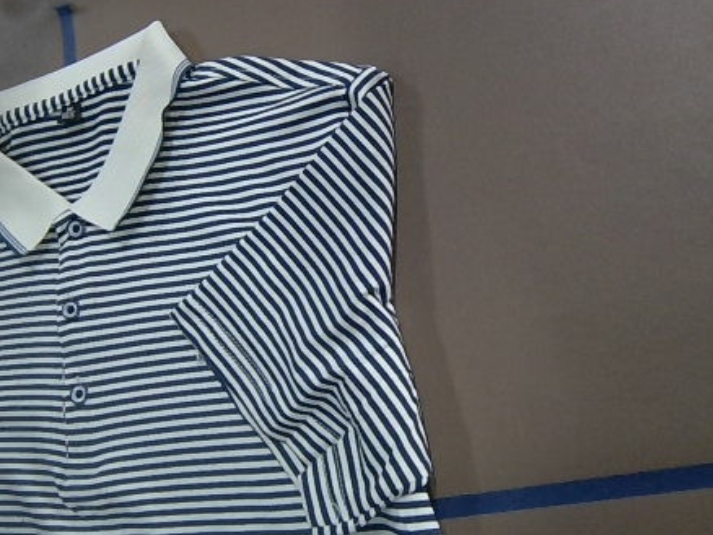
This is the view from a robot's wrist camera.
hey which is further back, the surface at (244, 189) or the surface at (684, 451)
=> the surface at (244, 189)
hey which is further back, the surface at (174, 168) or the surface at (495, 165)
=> the surface at (174, 168)
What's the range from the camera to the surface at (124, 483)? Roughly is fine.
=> approximately 43 centimetres
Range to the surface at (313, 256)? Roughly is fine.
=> approximately 40 centimetres
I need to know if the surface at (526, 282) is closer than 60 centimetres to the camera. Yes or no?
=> yes
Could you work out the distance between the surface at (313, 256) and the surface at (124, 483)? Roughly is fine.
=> approximately 16 centimetres
